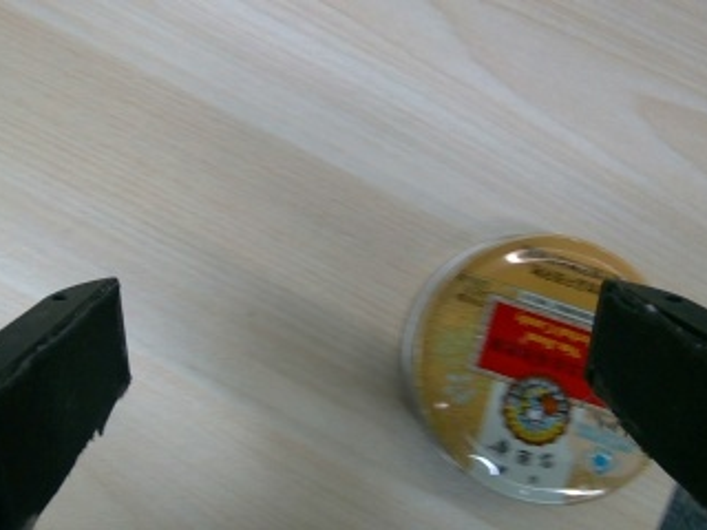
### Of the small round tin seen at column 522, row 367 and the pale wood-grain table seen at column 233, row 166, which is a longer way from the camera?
the pale wood-grain table

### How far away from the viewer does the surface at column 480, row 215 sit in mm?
157 millimeters

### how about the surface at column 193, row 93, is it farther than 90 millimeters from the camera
yes

